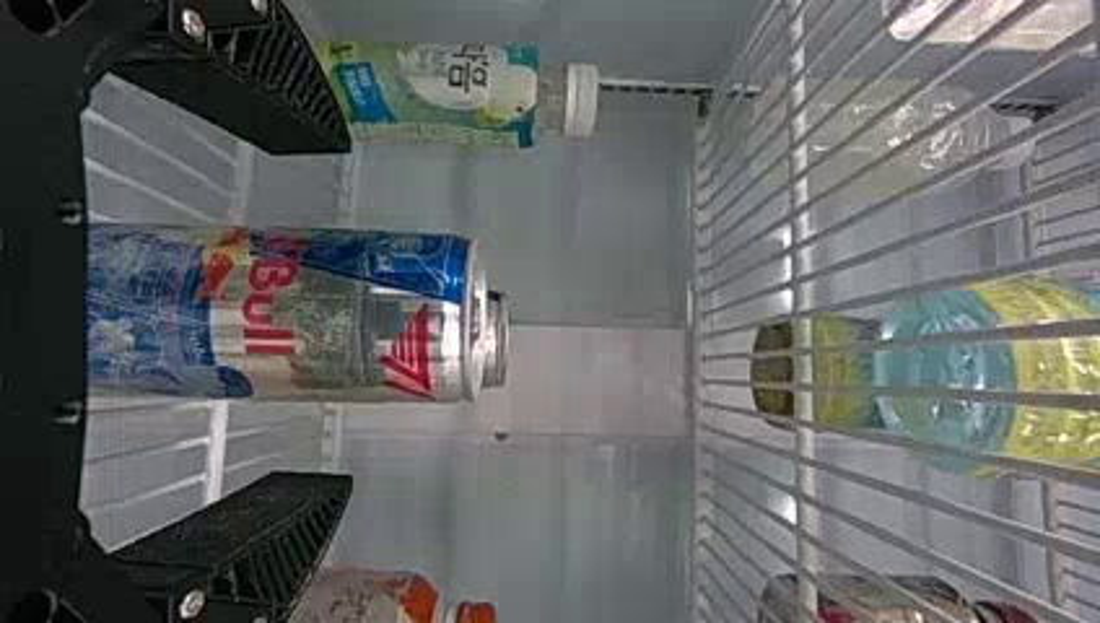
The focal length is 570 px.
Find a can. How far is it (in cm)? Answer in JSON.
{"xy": [273, 315], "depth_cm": 14.9}
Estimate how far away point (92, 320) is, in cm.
14.8
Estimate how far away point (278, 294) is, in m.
0.150
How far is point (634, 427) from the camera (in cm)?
43.7
